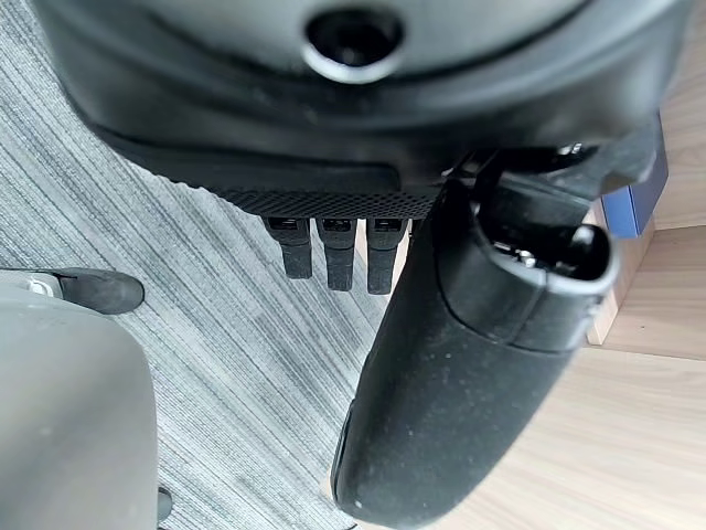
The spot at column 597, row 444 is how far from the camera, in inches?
Approx. 16.5 inches
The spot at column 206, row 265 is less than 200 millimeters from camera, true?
No
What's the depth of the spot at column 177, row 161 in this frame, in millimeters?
Approx. 62 millimeters
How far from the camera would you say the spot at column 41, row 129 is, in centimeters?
Approx. 43.8 centimeters
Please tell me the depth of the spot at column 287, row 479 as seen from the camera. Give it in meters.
Approx. 0.669 meters
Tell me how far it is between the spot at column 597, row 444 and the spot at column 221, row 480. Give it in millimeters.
Approx. 597 millimeters
